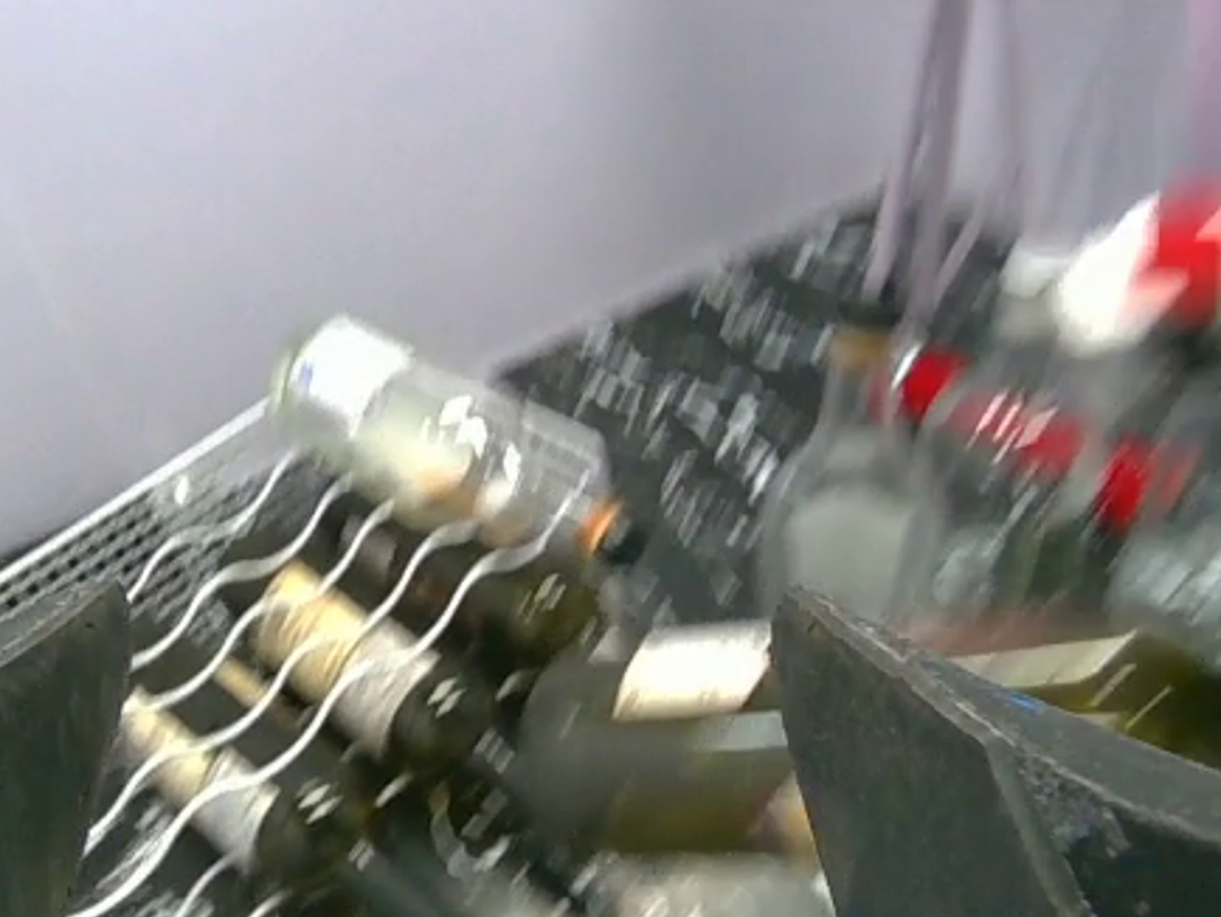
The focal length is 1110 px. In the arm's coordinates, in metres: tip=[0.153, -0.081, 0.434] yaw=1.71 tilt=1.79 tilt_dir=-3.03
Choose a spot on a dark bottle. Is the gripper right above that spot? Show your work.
Dark bottle: pixel (656, 752)
Spot straight below the gripper: below the image
Offset right in the image ≈ 0.044 m
Offset up in the image ≈ 0.115 m
Image right, in the arm's axes = (cos(yaw), sin(yaw)) = (cos(1.71), sin(1.71)) = (-0.139, 0.990)
Image up, in the arm's axes = (-sin(yaw), cos(yaw)) = (-0.990, -0.139)
Move = offset right * image right + offset up * image up = 0.044 * (-0.139, 0.990) + 0.115 * (-0.990, -0.139) = (-0.120, 0.028) m
Goal = tip + move = (0.153, -0.081) + (-0.120, 0.028) = (0.033, -0.053) m
Length of the move = sqrt((-0.120)^2 + 0.028^2) = 0.123 m
Lined up (within 0.02 m)? 0.123 >= 0.02, so no
